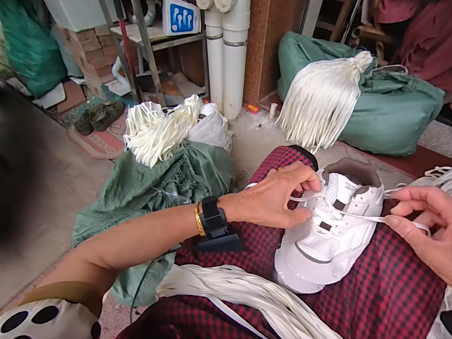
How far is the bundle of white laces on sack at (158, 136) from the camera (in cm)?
76.9
